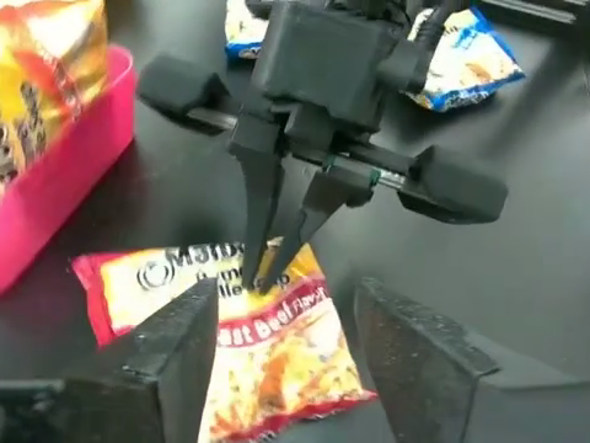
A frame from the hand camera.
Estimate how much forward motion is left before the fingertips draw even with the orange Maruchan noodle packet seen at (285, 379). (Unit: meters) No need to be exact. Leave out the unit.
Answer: 0.08
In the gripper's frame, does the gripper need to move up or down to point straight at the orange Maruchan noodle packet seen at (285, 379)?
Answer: down
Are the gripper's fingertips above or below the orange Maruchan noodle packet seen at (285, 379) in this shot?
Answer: Above
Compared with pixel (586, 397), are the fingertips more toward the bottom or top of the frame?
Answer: Top
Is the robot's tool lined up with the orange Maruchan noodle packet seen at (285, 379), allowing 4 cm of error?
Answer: No
